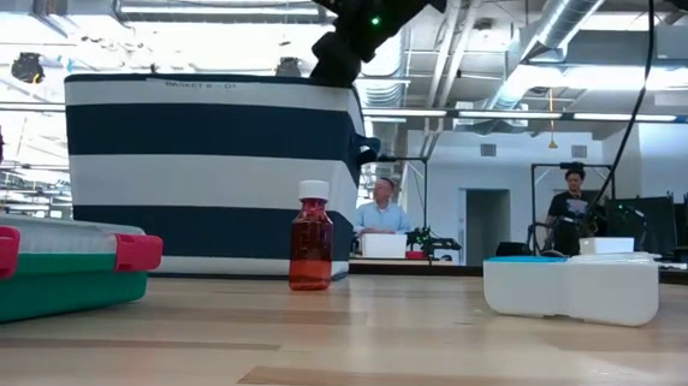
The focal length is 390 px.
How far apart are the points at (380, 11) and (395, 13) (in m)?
0.018
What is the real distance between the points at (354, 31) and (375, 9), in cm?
4.0
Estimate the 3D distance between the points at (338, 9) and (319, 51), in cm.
6.8
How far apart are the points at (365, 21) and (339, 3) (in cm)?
3.7
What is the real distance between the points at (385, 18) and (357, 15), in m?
0.039
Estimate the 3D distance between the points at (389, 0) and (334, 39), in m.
0.081
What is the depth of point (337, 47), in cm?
46.5
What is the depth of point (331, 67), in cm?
47.4
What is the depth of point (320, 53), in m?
0.465
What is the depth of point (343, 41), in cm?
48.3
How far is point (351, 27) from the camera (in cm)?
50.5
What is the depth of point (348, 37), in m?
0.512
